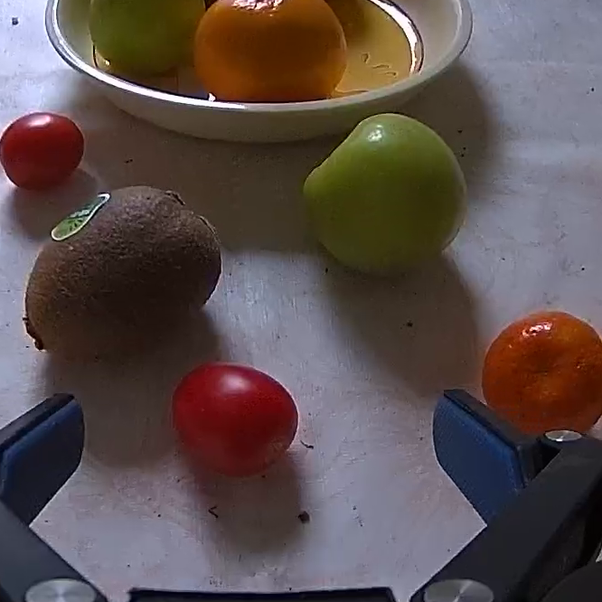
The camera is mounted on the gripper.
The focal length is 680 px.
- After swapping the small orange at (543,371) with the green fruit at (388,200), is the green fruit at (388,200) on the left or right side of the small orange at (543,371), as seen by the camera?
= right
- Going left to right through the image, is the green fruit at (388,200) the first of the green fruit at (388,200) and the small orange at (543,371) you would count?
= yes
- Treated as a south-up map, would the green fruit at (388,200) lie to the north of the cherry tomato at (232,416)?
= no
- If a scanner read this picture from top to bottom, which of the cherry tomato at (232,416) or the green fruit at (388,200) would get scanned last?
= the cherry tomato
